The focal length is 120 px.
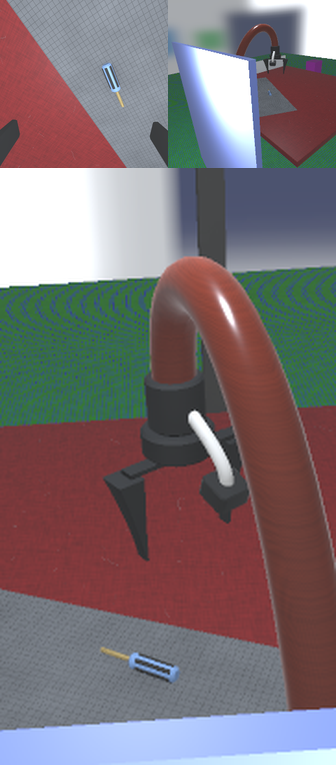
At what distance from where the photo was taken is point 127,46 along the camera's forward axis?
244 mm

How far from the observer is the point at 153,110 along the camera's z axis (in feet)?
0.952

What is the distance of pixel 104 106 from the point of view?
29.1 centimetres

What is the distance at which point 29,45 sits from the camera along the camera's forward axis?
24.9 centimetres

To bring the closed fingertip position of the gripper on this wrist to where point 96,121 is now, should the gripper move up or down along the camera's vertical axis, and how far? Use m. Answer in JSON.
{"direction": "down", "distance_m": 0.055}

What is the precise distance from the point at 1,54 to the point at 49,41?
0.105 metres

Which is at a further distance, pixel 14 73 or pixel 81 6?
pixel 14 73

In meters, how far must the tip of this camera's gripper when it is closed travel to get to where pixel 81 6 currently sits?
0.213

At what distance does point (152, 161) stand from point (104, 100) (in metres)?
0.236

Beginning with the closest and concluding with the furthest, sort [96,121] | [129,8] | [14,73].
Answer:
[129,8] → [14,73] → [96,121]

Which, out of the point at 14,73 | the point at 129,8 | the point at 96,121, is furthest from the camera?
the point at 96,121

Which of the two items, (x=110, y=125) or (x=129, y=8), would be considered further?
(x=110, y=125)

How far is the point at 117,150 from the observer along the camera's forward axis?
337mm

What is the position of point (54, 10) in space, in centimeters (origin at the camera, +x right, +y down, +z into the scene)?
(-5.4, -13.4, 22.6)

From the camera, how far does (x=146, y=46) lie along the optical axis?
242 millimetres

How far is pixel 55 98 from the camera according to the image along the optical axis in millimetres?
288

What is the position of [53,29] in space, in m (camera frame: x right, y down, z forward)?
(-0.058, -0.103, 0.237)

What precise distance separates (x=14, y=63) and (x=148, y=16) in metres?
0.279

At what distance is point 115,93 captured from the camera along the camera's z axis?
27.9 cm

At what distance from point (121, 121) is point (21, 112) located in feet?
0.804

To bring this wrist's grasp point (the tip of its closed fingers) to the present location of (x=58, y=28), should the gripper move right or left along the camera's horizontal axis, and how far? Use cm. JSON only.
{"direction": "left", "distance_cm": 5.0}

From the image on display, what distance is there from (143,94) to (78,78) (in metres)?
0.150

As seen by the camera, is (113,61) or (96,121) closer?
(113,61)

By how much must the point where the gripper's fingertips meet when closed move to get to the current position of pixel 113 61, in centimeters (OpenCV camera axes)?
(5.9, -8.2, 15.2)

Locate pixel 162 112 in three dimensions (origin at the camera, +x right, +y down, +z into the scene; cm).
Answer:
(18.3, 6.6, 29.1)

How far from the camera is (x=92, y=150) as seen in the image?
340 millimetres

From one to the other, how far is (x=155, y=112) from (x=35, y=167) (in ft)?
1.209
